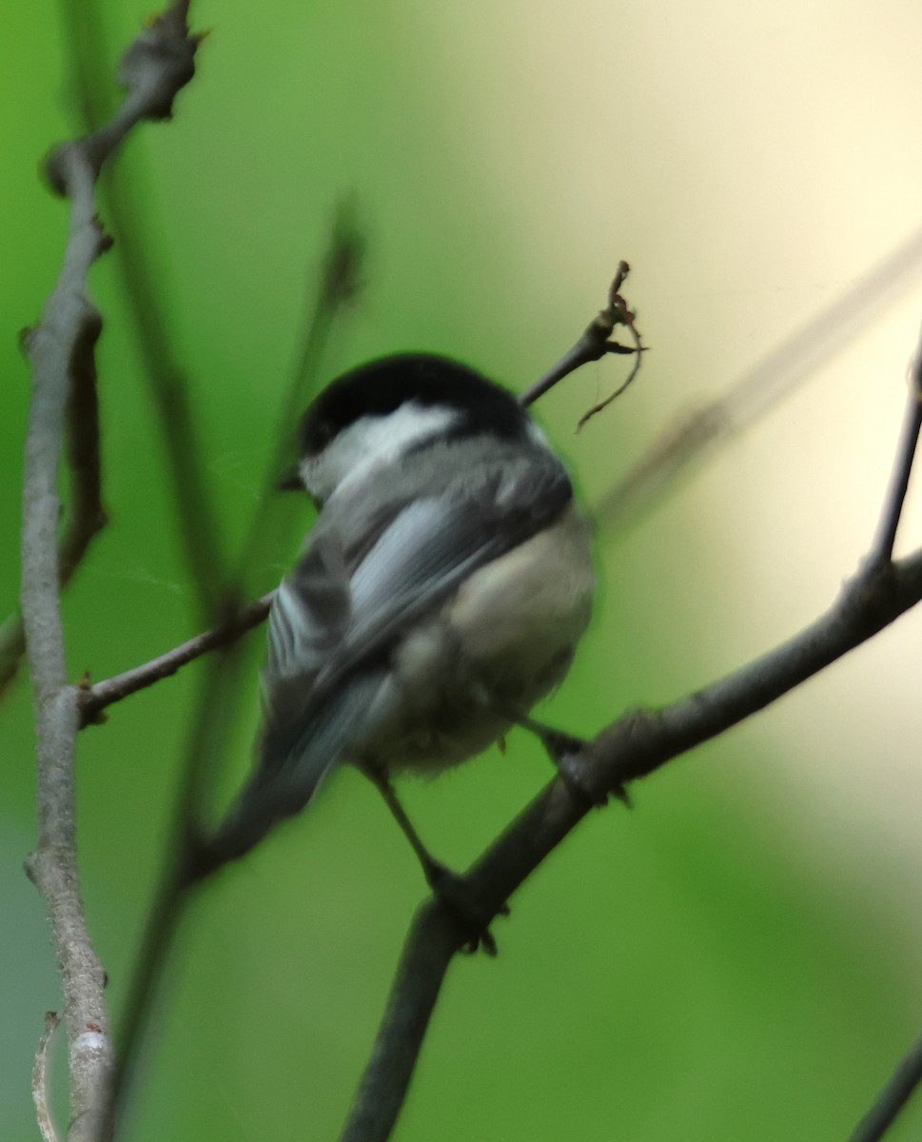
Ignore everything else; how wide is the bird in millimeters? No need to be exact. 55
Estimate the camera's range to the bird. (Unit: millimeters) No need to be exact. 344
